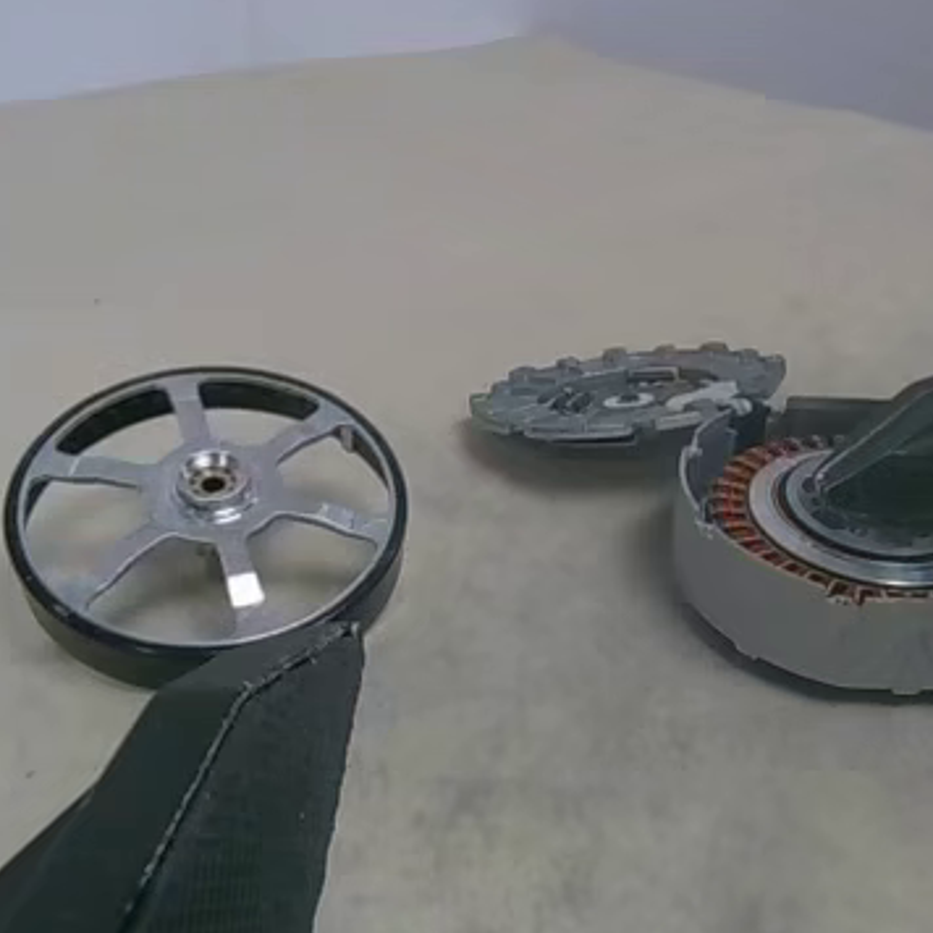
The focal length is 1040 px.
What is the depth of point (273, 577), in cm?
22.9
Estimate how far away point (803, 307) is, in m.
0.380
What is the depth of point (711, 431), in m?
0.252
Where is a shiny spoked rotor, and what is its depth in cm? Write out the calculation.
Position in the image: (216, 494)
Opposite edges: (16, 571), (395, 456)
Span in the image = √((395 − 16)² + (571 − 456)²) = 396 px
Physical span ≈ 8.0 cm
Distance from the camera = focal length × physical span ÷ span in the image = 1040 × 8.0 ÷ 396 = 21.0 cm
